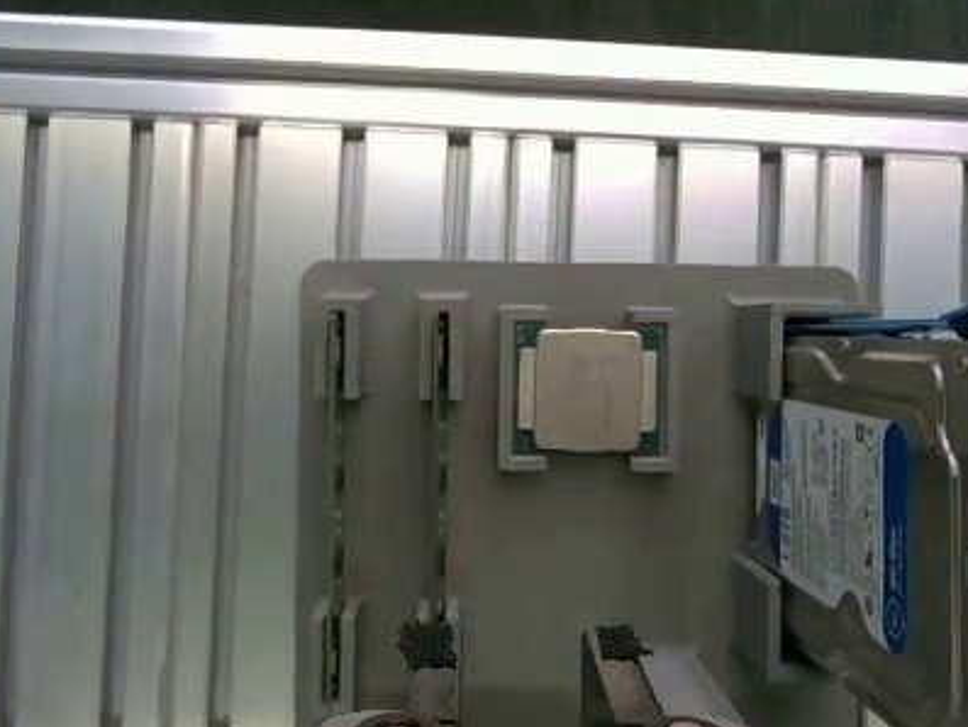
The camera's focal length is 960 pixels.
Measured side to side, is the square silver processor at (588, 398) larger than 80 millimetres? (yes/no) -> No
What's the camera's distance to the square silver processor at (588, 398)? -> Roughly 341 millimetres from the viewpoint.
